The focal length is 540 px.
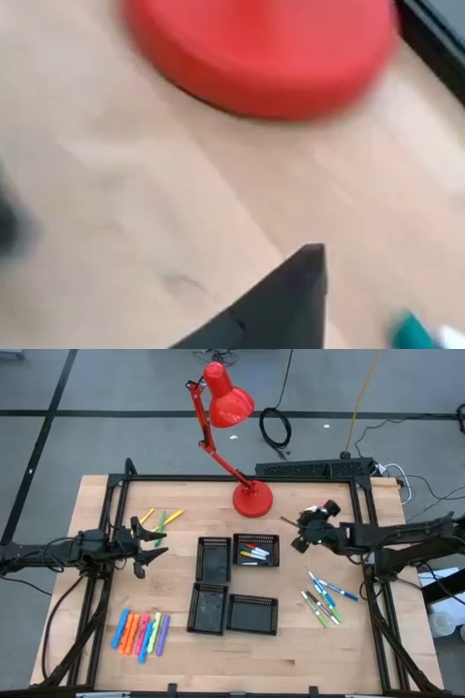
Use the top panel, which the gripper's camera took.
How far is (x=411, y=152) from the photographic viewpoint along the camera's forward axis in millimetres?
286

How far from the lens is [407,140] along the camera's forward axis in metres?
0.289

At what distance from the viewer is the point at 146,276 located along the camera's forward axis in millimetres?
220

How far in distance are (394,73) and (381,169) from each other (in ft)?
0.232

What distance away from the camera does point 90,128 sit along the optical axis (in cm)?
24.3

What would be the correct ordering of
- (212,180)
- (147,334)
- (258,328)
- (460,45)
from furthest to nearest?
(460,45), (212,180), (147,334), (258,328)

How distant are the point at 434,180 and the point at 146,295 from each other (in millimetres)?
162

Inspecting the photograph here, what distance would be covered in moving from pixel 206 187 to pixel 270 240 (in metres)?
0.037

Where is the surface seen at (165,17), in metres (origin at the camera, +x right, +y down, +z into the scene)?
(-0.029, -0.070, 0.250)

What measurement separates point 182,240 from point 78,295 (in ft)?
0.145

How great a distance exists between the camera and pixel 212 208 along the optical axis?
9.52 inches

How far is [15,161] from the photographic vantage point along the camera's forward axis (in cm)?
22.7

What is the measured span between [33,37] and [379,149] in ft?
0.564

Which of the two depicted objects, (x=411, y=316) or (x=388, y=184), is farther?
(x=388, y=184)

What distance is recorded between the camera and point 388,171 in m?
0.276

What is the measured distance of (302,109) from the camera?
0.857 ft

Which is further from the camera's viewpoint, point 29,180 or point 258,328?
point 29,180

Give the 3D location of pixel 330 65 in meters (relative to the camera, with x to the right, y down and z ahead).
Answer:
(0.048, -0.054, 0.261)

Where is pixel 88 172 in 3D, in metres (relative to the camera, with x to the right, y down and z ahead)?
(-0.057, -0.001, 0.235)

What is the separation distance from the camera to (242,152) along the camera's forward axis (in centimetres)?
25.8

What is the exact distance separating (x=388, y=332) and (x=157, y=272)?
103 mm

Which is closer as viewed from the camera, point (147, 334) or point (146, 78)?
point (147, 334)

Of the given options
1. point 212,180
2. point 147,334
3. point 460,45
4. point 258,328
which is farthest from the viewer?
point 460,45
